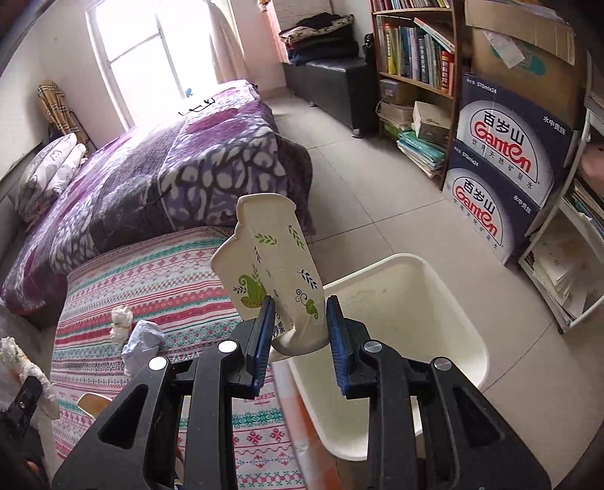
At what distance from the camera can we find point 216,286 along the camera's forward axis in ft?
1.083

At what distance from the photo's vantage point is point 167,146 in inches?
22.13

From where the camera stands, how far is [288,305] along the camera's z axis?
0.106 m

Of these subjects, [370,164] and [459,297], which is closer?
[459,297]

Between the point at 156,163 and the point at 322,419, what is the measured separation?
638mm

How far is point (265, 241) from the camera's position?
11.1 centimetres

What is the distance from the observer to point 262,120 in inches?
21.02

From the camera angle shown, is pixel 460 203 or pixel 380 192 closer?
pixel 460 203

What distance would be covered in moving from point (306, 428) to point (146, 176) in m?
0.597

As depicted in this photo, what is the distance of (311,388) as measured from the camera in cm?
22.7

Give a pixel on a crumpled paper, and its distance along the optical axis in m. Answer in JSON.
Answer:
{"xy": [144, 343], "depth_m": 0.243}

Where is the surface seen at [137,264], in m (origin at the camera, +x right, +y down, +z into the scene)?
(-0.334, 0.037, 0.385)

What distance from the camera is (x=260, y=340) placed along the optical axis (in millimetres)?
82

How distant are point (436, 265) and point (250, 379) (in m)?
0.639

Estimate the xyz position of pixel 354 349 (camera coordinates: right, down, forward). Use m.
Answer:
(0.019, 0.037, 0.076)

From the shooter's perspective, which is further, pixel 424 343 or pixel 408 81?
pixel 408 81

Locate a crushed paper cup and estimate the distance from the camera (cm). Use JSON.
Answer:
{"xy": [272, 264], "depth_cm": 11.0}

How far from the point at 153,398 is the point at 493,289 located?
2.381ft

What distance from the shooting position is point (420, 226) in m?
0.665

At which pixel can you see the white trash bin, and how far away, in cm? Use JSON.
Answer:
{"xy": [415, 287], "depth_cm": 32.0}
